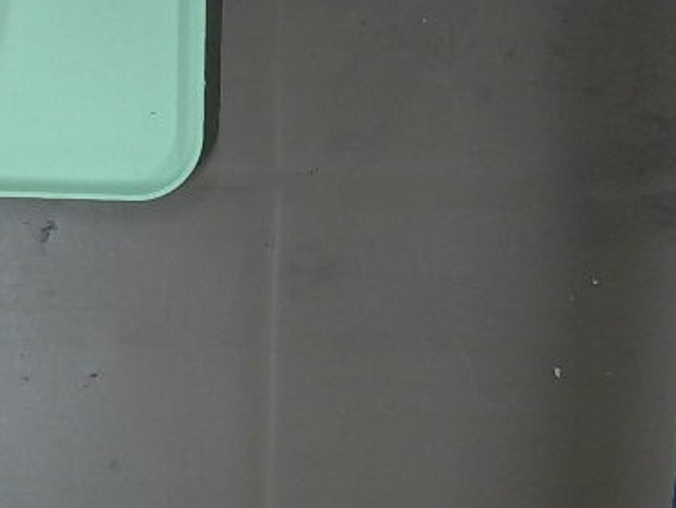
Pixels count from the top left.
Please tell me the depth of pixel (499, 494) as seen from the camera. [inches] 18.6 in.
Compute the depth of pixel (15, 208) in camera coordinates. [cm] 42.6 cm.
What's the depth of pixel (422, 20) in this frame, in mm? 434 mm.
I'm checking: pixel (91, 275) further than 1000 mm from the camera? No.
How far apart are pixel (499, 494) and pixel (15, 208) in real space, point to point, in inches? 12.0 in.
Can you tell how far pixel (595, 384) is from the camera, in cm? 46.9 cm.
